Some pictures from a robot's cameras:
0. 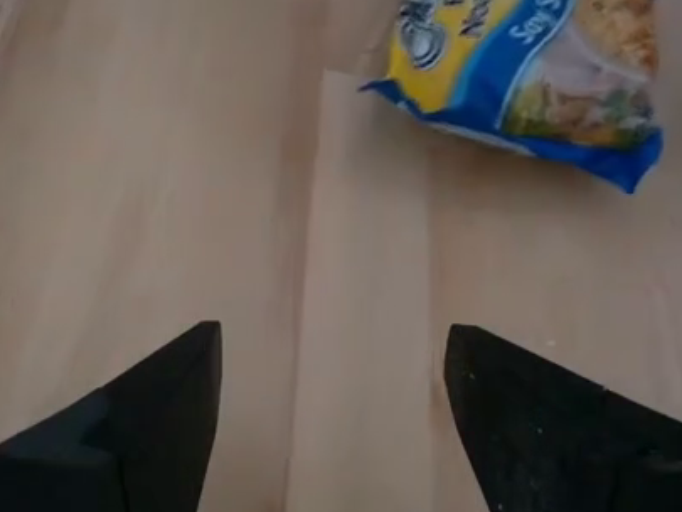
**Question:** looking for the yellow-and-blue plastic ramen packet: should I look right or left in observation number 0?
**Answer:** right

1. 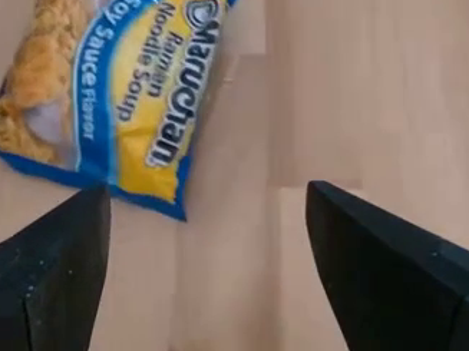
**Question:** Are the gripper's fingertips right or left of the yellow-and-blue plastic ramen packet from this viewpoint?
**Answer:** right

